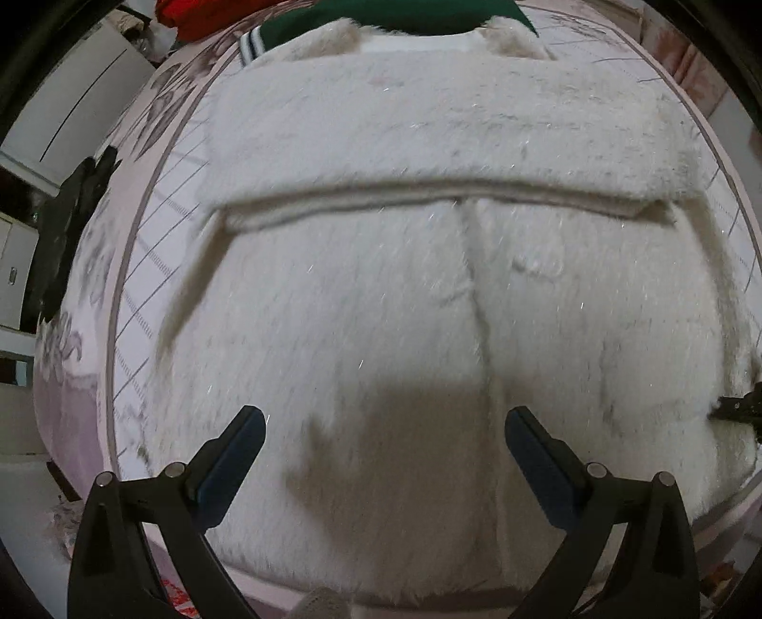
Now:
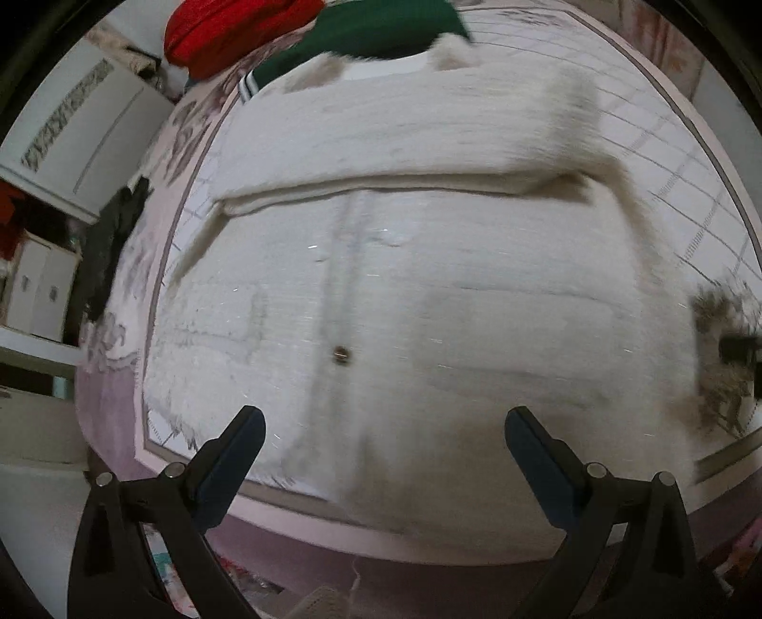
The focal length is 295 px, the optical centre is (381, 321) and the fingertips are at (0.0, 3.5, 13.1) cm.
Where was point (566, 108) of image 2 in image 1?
[680, 135]
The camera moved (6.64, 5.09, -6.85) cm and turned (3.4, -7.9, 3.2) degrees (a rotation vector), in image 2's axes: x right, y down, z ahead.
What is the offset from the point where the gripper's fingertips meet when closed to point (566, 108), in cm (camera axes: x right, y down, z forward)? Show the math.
In image 1: (680, 135)
Lens distortion: too large to triangulate
Estimated depth ≈ 16.2 cm
Right of the camera ≈ 15.6 cm
Down from the camera ≈ -18.0 cm
From the fingertips = (right, down, depth) - fingertips = (15.6, -18.0, 16.2) - (0.0, 3.5, 13.1) = (15.6, -21.5, 3.1) cm
Would the fingertips close on that exact spot? no
